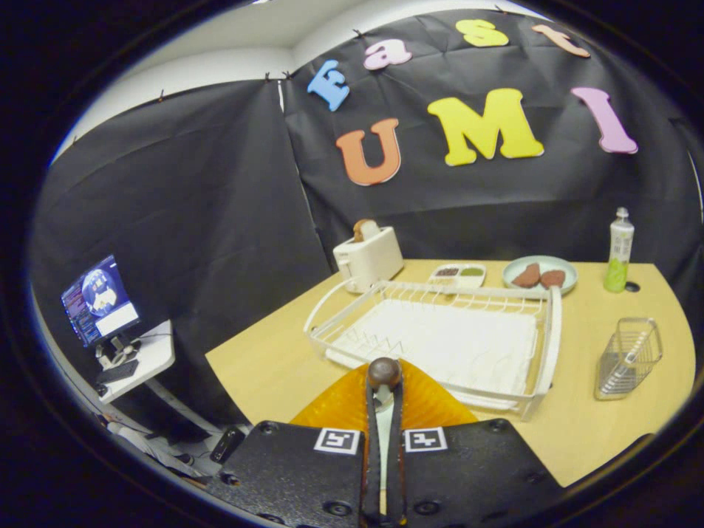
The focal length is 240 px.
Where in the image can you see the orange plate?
[349, 405]

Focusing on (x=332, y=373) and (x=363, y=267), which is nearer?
(x=332, y=373)

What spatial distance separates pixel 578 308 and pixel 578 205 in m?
0.436

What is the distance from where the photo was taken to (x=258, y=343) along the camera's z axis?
0.552 metres

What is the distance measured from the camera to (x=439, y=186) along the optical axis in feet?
2.581

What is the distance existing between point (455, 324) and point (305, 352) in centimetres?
31.1

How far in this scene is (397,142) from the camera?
2.621ft

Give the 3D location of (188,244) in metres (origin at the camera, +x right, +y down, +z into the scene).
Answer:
(-0.607, -0.084, 0.718)

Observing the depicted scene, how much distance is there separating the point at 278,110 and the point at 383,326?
1.235 metres

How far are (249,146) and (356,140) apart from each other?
0.477 meters

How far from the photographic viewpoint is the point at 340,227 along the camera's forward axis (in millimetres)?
1156

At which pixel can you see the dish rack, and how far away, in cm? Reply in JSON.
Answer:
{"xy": [437, 331], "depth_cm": 40.8}

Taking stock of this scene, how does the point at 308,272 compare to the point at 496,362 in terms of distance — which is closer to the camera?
the point at 496,362

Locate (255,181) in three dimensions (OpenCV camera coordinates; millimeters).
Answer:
(-427, -404, 906)

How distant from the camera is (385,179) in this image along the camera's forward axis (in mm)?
908

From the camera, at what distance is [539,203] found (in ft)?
1.864

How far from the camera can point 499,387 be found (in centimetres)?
23.7

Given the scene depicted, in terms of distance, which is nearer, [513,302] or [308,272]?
[513,302]

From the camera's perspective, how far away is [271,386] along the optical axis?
0.370 meters
